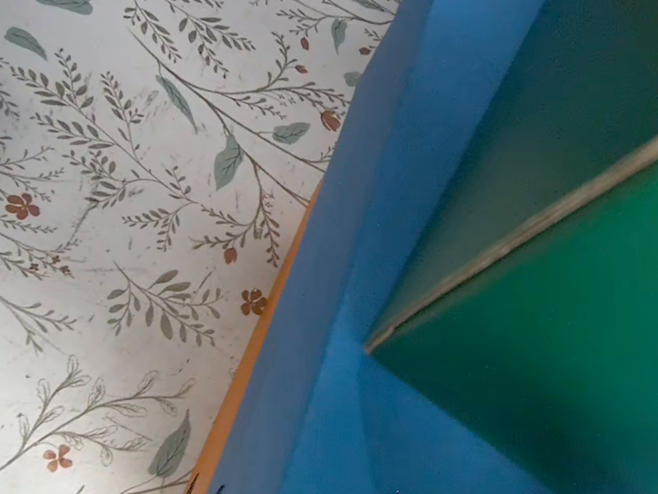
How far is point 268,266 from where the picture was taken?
36.3 centimetres

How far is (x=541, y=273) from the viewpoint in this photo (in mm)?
66

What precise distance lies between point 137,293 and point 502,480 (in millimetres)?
268

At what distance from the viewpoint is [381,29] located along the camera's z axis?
1.564 feet

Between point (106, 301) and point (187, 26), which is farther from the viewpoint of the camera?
point (187, 26)

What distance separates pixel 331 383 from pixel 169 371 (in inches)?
9.38

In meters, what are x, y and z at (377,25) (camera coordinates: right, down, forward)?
(0.046, -0.176, 0.476)

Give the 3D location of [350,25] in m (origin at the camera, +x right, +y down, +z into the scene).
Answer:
(0.023, -0.170, 0.465)

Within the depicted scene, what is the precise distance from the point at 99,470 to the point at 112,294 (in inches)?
3.47

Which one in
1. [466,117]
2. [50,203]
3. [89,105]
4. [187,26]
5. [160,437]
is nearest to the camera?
[466,117]

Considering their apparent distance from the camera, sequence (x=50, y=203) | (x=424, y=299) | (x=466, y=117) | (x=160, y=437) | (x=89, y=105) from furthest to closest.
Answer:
(x=89, y=105)
(x=50, y=203)
(x=160, y=437)
(x=466, y=117)
(x=424, y=299)

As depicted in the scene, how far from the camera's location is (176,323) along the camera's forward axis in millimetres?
331

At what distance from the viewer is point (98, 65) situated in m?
0.375

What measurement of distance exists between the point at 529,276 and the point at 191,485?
0.270m

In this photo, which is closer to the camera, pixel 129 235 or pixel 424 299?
pixel 424 299

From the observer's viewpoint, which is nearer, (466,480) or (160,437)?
(466,480)

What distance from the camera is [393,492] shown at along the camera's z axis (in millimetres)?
97

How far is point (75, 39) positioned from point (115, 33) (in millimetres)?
23

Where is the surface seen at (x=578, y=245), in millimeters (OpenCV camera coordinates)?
(30, 0, 61)

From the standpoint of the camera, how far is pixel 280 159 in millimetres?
395

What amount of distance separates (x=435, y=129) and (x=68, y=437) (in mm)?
252

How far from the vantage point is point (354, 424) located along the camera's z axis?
0.328 ft

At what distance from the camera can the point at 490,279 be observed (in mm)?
73
